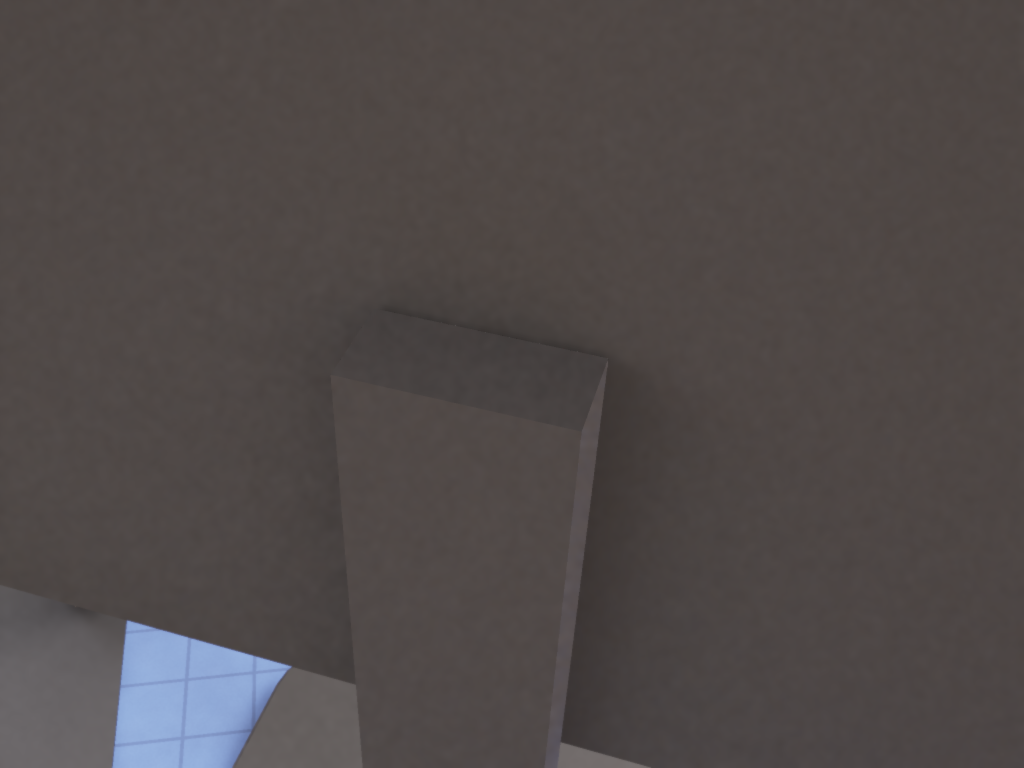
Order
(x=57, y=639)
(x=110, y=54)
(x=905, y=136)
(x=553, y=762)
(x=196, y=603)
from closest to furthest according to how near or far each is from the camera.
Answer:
(x=905, y=136), (x=110, y=54), (x=553, y=762), (x=196, y=603), (x=57, y=639)

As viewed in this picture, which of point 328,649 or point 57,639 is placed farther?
point 57,639

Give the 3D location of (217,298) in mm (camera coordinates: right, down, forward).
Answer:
(-71, -21, 273)

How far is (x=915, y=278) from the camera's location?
217mm

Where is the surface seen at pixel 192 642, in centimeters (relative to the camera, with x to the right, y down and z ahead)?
(-14.8, 12.0, 52.3)

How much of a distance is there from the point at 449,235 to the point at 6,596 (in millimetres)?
395

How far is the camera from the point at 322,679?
499 millimetres

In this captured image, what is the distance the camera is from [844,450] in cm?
24.8

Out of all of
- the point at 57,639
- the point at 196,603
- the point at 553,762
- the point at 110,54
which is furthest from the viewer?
the point at 57,639

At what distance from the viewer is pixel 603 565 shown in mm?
293

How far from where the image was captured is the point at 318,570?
0.330 m

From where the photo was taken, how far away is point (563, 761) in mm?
473

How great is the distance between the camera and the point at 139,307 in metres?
0.283

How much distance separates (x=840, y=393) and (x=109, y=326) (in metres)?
0.181

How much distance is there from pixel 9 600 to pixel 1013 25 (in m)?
0.501

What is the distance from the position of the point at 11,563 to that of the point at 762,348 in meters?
0.268

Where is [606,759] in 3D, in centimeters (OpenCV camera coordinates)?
(4.0, 15.8, 47.5)

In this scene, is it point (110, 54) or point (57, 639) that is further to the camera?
point (57, 639)

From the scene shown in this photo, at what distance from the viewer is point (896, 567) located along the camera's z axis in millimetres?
265

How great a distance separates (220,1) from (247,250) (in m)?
0.059

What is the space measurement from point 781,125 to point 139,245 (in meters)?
0.153

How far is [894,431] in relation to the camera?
0.790 ft
